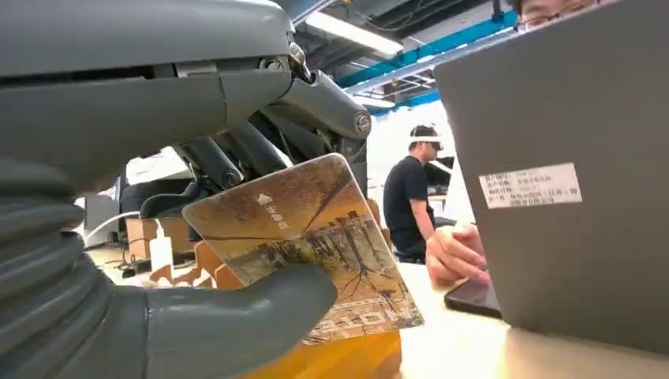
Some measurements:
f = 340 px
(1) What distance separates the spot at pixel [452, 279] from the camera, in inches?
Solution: 19.2 inches
